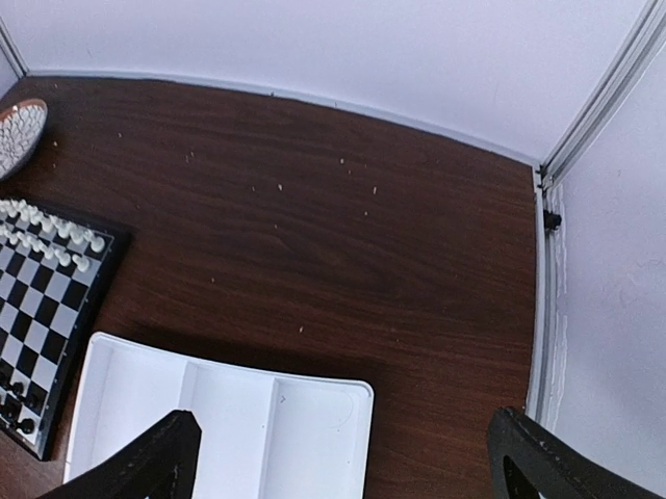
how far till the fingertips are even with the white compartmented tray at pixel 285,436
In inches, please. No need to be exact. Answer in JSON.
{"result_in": 5}

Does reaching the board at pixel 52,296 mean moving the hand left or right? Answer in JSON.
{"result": "left"}

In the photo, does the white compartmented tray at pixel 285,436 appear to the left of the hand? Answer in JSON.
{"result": true}

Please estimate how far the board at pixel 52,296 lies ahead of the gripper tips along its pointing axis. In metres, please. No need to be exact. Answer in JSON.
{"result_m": 0.20}

